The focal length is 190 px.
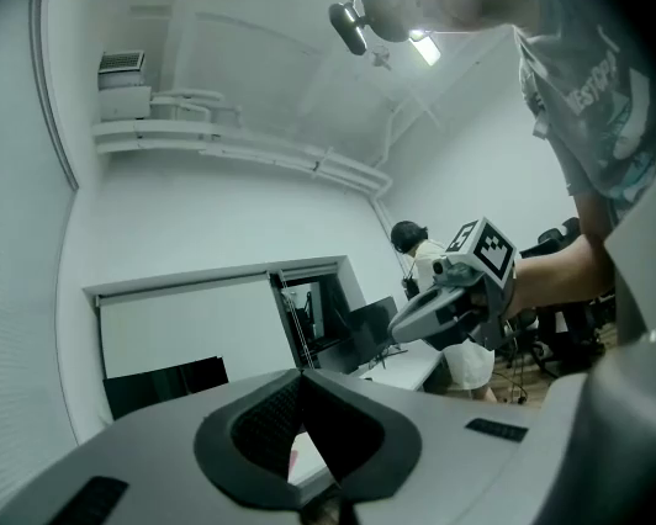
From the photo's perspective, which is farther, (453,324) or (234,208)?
(234,208)

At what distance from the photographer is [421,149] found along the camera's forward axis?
8.266 ft

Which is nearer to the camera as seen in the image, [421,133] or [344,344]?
[344,344]

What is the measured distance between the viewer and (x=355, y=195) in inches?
112.09

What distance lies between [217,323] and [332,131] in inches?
108.43

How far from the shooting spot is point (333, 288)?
207.0 centimetres

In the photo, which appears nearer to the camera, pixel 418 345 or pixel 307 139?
pixel 418 345

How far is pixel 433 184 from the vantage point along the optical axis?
246.7cm

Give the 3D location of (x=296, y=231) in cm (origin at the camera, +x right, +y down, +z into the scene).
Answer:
(-29.7, -30.5, 175.6)

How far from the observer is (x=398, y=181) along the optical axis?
112.24 inches

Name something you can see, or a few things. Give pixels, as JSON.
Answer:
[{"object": "mat", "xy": [307, 460]}]

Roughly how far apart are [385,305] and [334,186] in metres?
1.82

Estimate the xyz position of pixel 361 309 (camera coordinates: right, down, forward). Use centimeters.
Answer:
(26.0, 35.5, 137.2)

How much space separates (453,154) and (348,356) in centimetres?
285.9

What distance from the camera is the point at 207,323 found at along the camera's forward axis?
42.31 inches

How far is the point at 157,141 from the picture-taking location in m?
0.96

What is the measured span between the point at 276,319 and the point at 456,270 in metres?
1.37

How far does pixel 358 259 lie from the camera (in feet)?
6.90
